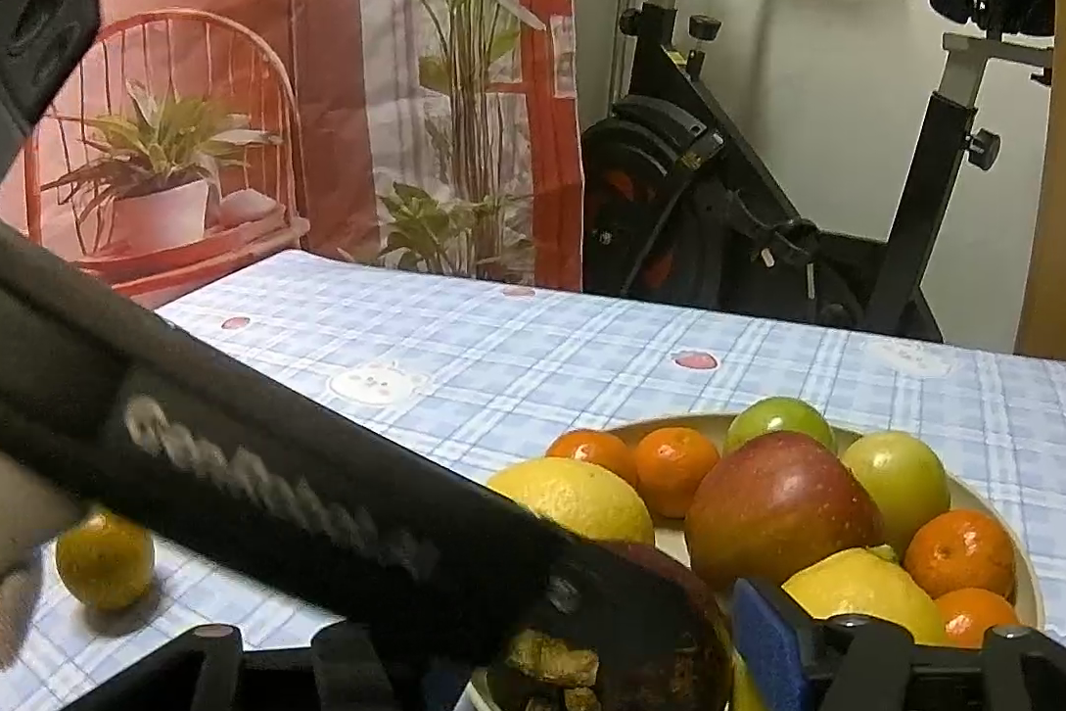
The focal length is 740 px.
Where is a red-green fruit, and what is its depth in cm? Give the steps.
Location: (778, 505)
Opposite edges: (687, 543), (853, 477)
Apparent size = sqrt((853 - 687)^2 + (543 - 477)^2) = 179 px
Physical size ≈ 5.4 cm
Distance from the camera = focal length * physical size / apparent size = 740 * 5.4 / 179 = 22.3 cm
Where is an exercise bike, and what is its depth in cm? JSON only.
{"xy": [691, 218], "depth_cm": 126.0}
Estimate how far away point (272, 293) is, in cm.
58.0
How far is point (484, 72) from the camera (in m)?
1.107
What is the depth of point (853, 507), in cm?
20.7
